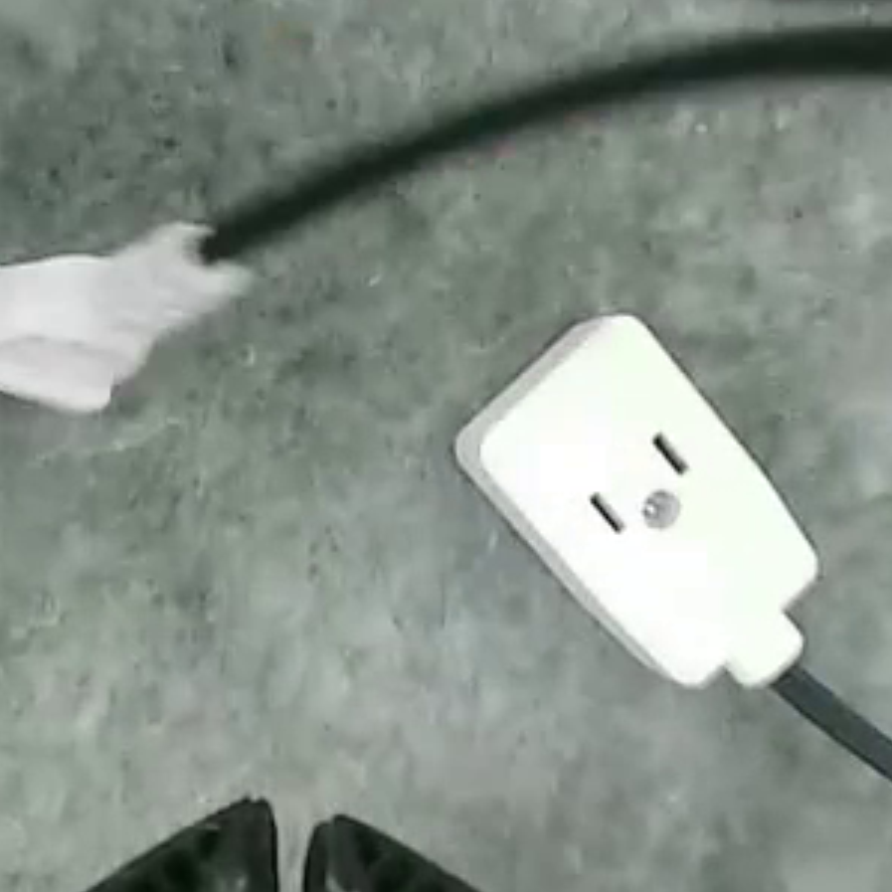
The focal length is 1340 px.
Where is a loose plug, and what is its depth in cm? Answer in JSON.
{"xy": [43, 335], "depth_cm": 18.3}
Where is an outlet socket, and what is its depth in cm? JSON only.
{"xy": [642, 502], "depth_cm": 19.1}
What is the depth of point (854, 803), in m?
0.228
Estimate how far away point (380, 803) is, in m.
0.210
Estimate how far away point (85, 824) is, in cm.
20.1
